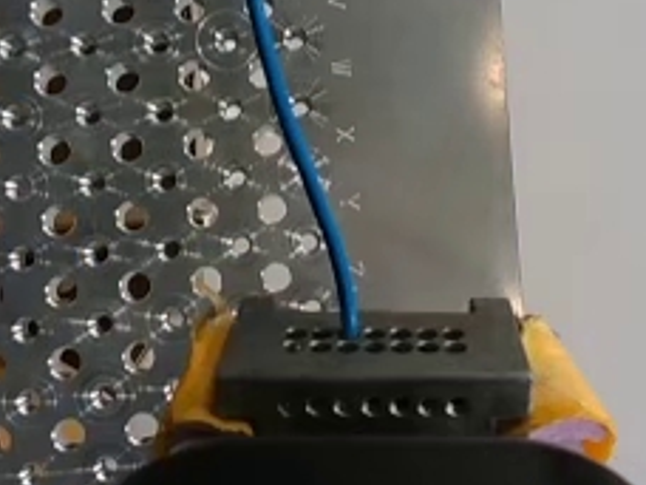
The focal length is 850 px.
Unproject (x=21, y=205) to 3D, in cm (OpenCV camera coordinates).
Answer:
(-8.5, -1.0, 24.6)

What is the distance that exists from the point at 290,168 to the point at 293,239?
0.82 inches

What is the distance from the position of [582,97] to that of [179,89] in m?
0.122

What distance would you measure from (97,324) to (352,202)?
0.265 ft

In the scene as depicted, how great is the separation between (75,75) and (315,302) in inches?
3.74

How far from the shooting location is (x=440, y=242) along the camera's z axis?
0.825 ft

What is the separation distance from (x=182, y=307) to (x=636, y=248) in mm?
138

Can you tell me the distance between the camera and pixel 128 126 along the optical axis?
24.8 cm

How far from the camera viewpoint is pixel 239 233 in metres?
0.249

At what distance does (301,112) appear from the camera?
254 mm

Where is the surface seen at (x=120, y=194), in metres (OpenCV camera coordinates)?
(-0.058, -0.014, 0.247)

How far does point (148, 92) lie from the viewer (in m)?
0.249

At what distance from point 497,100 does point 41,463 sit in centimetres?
16.8

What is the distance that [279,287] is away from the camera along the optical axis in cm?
24.8

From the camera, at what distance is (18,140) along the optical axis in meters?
0.247

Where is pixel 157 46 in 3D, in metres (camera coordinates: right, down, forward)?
(-0.048, -0.057, 0.250)

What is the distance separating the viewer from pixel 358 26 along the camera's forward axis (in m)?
0.253

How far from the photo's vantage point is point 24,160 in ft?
0.809
